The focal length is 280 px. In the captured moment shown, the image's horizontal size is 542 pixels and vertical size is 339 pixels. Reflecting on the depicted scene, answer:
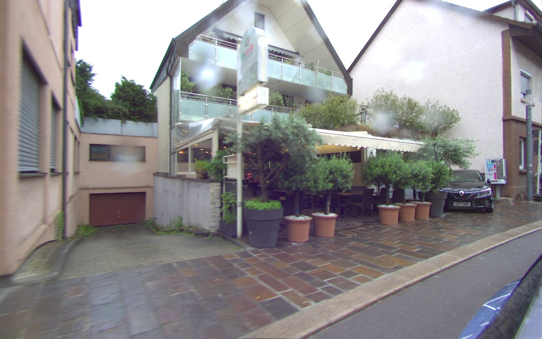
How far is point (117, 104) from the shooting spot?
62.4 feet

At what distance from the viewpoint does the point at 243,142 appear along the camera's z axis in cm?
577

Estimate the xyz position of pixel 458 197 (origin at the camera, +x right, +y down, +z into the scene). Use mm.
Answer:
(6274, 986, 9205)

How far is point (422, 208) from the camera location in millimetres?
7864

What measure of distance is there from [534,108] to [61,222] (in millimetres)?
19539

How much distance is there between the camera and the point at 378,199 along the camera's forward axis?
9.24 meters

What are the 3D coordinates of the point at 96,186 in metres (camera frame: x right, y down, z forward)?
(-11.17, 1.27, 18.29)

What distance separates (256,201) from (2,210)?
3570 millimetres

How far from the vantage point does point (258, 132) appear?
5.18 meters

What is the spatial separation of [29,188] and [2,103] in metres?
1.57

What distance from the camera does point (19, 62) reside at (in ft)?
11.4

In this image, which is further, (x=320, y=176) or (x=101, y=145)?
(x=101, y=145)

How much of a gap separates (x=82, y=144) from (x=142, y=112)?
14.3 feet

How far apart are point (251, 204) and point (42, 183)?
4045 millimetres

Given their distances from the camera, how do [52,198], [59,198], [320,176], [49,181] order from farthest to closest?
1. [59,198]
2. [52,198]
3. [49,181]
4. [320,176]

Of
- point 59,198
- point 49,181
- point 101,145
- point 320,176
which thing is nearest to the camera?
point 320,176

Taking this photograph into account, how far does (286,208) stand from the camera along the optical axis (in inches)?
260

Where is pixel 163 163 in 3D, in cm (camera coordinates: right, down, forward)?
(-645, -14, 1729)

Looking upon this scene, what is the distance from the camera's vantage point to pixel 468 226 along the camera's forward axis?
904 centimetres

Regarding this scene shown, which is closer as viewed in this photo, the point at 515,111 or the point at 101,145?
the point at 515,111

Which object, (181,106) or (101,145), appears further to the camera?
(101,145)

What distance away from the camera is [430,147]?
9107mm

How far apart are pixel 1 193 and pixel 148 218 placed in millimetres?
17724
